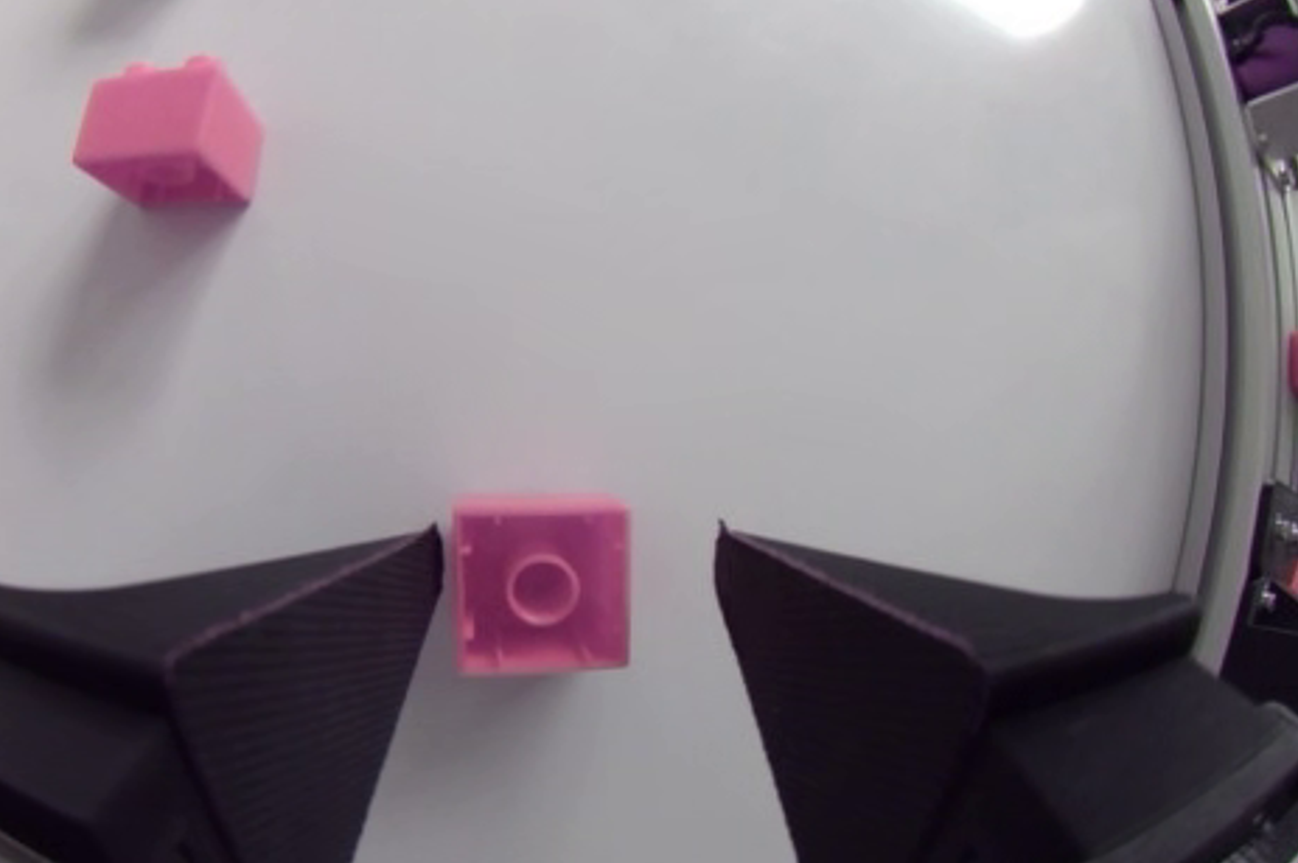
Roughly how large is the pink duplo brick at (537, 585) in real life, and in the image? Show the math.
True span ≈ 3.1 cm
Edges: (455, 585), (626, 585)
Span in pixels = 626 - 455 = 171 px
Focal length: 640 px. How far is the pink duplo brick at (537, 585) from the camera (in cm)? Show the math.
Distance = focal length · true span / span in pixels = 640 · 3.1 / 171 = 11.6 cm
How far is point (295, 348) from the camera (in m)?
0.125
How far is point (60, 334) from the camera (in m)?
0.115
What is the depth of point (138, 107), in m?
0.092
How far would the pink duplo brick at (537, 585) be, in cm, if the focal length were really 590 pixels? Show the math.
Distance = focal length · true span / span in pixels = 590 · 3.1 / 171 = 10.7 cm
